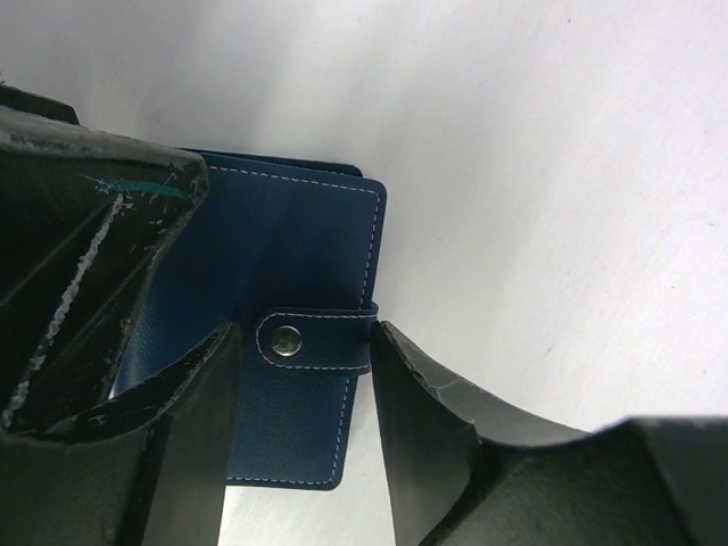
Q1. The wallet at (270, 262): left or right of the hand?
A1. To center on the wallet at (270, 262), the arm must translate left.

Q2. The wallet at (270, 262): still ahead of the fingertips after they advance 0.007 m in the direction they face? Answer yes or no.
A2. Yes

